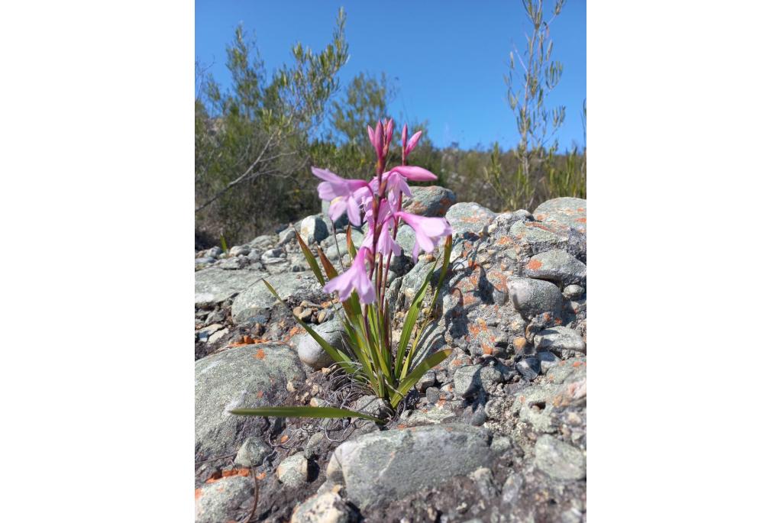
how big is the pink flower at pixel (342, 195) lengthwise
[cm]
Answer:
5.4 centimetres
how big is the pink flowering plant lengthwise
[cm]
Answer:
28.0 centimetres
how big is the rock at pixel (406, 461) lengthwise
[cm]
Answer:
13.4 centimetres
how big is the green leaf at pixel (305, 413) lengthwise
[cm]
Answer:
13.2 centimetres
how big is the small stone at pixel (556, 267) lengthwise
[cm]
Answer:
7.2 centimetres
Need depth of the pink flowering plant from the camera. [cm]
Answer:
47.4 centimetres
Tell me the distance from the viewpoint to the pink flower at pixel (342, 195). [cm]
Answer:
41.0 centimetres
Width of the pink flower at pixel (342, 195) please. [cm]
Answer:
3.7 centimetres
